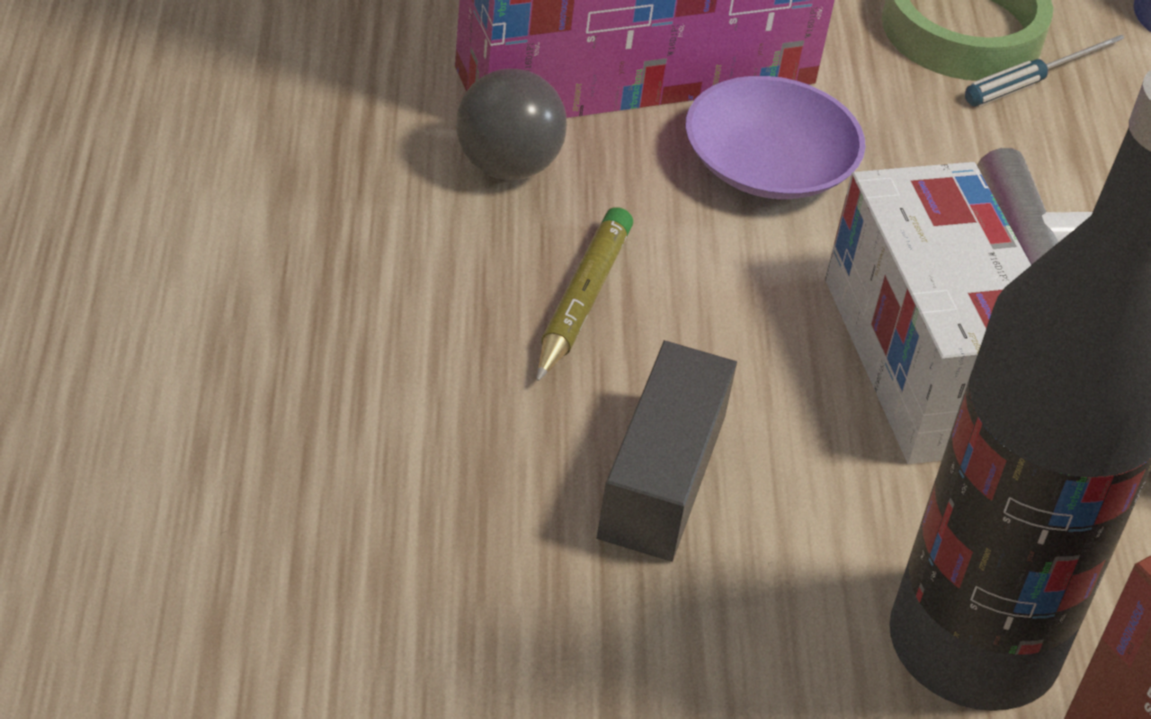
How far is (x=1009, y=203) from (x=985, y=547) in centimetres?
30.9

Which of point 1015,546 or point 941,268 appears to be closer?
point 1015,546

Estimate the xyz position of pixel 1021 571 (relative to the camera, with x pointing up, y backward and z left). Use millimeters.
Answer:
(-82, -823, -173)

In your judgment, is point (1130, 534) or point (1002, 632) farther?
point (1130, 534)

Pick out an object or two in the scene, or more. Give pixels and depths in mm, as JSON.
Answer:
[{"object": "box", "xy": [921, 289], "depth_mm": 959}, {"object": "screwdriver", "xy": [1020, 76], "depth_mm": 1180}]

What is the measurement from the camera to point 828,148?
1.127 m

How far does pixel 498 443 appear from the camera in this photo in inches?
38.06

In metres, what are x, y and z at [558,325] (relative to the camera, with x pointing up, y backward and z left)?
(0.016, -1.002, 0.008)

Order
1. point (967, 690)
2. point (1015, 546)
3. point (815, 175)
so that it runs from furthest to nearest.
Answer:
point (815, 175), point (967, 690), point (1015, 546)

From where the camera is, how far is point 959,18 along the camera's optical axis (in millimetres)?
1234

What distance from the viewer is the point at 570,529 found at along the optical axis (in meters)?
0.935

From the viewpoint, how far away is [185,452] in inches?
37.18

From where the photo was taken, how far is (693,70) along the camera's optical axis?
3.735 feet

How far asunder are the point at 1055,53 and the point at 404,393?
0.468 metres

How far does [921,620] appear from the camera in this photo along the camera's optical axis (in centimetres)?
87.7

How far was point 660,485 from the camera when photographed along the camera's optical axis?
905 mm

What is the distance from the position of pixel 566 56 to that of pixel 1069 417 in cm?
42.5

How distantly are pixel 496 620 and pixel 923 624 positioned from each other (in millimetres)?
179
